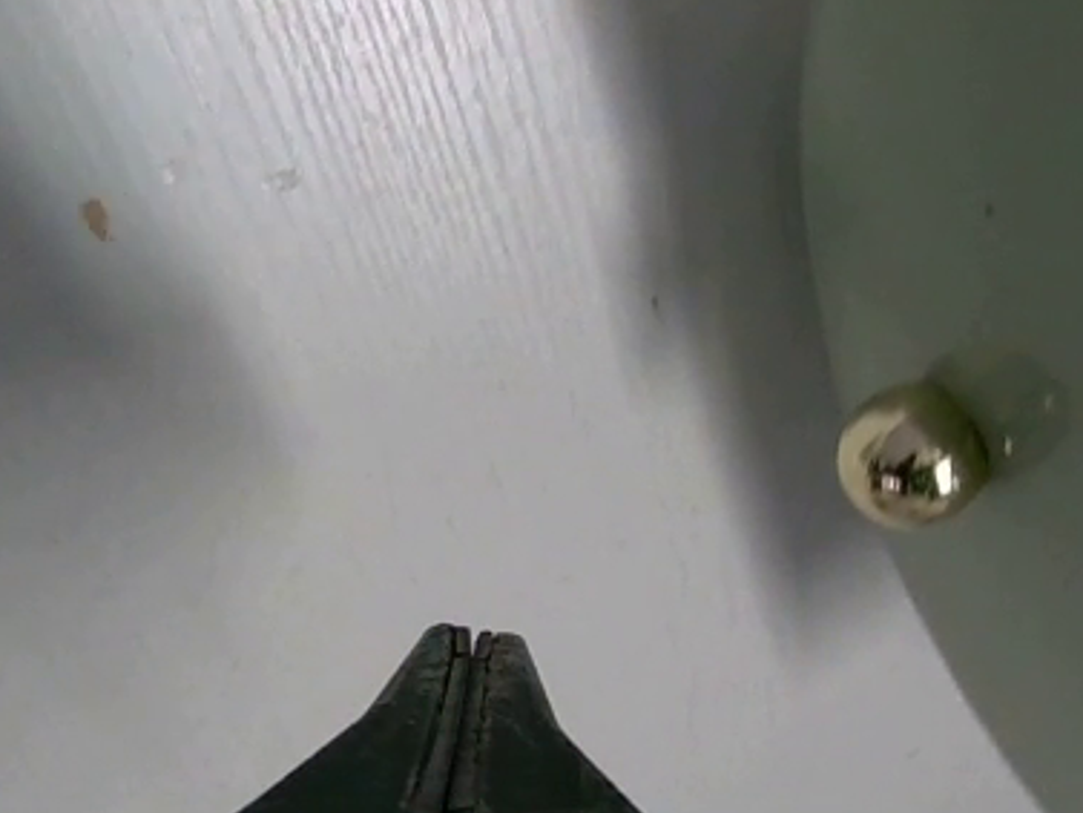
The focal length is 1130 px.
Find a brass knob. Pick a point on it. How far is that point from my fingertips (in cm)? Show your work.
Where the fingertips would meet: pixel (475, 655), depth ~ 14.9 cm
Brass knob: pixel (912, 452), depth ~ 17.3 cm
Forward = object depth - fingertip depth = 17.3 - 14.9 = 2.4 cm
Right of the fingertips ~ 6.6 cm
Down from the fingertips ~ -2.8 cm
Total distance = sqrt(forward**2 + right**2 + down**2) = sqrt(2.4**2 + 6.6**2 + (-2.8)**2) = 7.6 cm
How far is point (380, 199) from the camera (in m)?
0.19
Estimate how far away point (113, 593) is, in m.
0.21
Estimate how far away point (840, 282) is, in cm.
19.5
